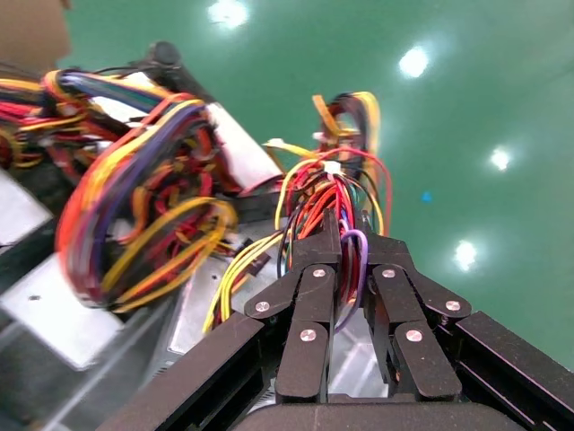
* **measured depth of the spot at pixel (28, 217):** 26.2 cm
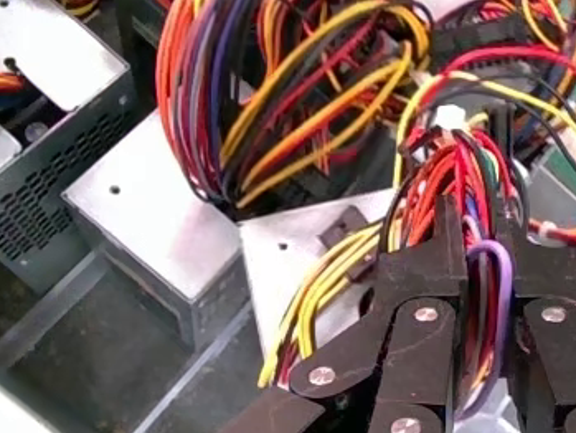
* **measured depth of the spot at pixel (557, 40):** 30.2 cm
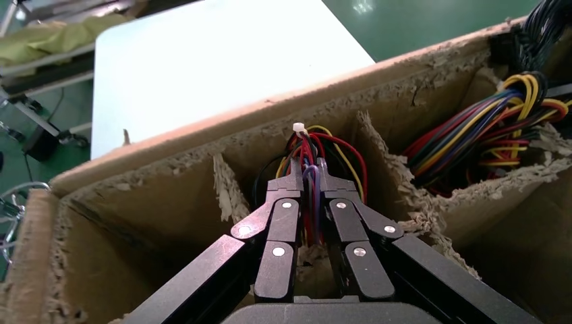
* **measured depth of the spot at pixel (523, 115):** 14.9 cm
